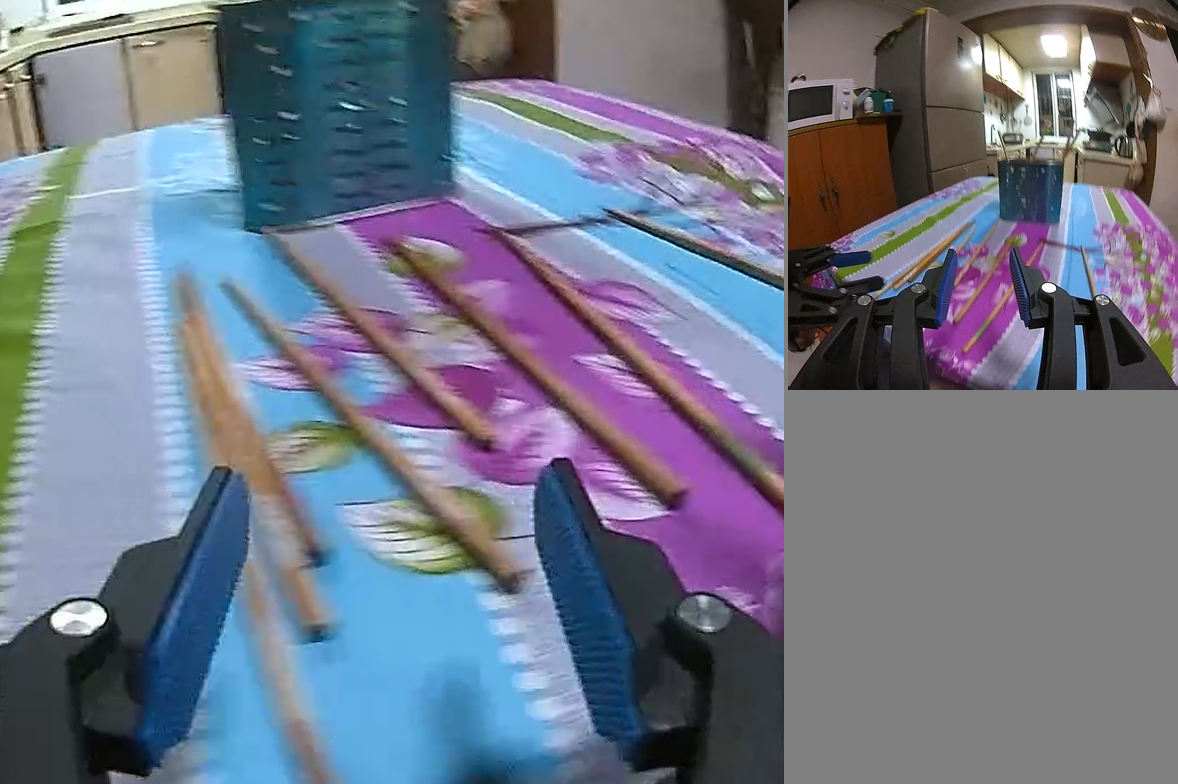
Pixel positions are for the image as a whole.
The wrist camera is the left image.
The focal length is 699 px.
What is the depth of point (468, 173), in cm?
48.8
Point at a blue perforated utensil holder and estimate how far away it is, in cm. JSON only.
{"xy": [336, 109], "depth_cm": 38.1}
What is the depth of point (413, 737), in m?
0.131
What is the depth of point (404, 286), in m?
0.330
